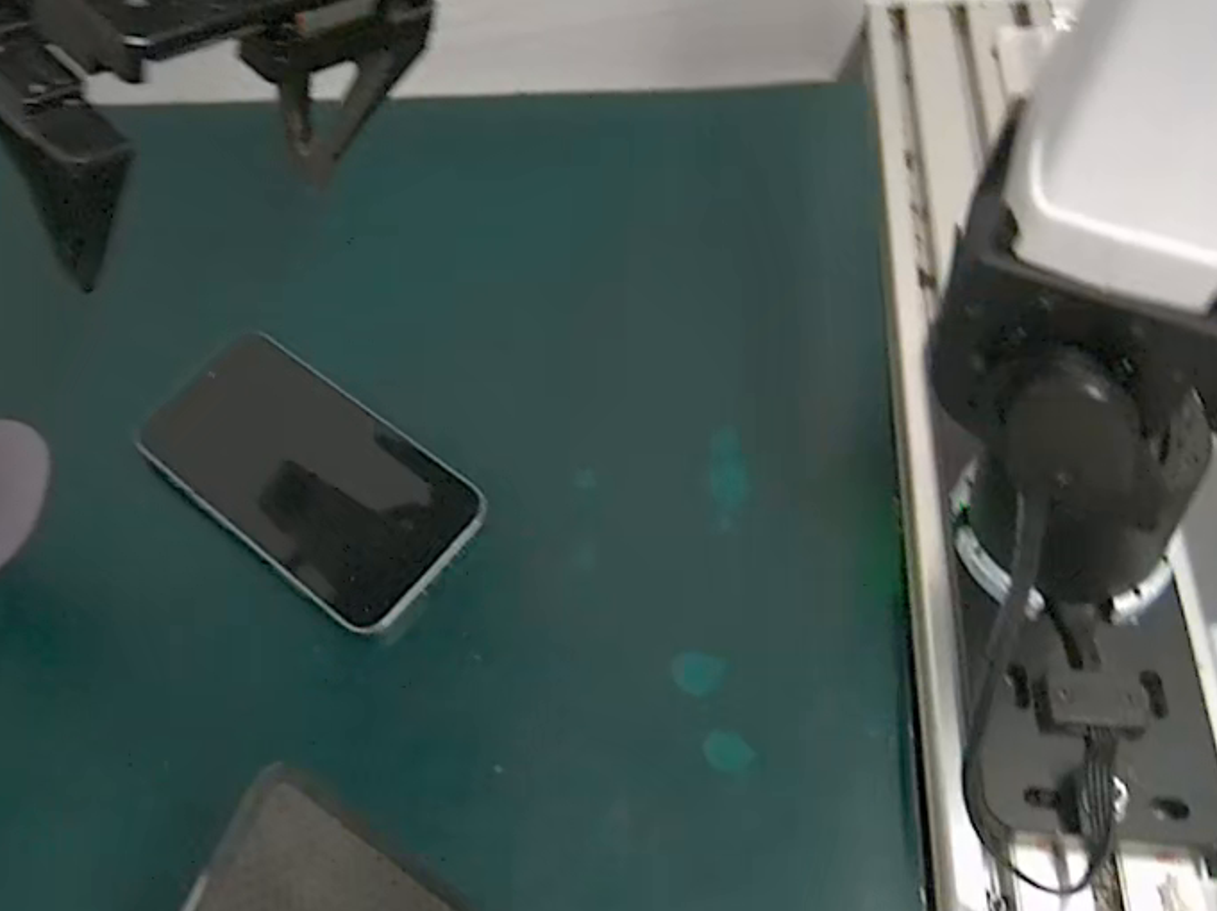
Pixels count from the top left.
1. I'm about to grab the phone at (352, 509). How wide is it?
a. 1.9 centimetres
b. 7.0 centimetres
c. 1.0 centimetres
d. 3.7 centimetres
b
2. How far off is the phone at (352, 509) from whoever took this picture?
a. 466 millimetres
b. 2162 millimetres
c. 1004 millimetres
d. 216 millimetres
a
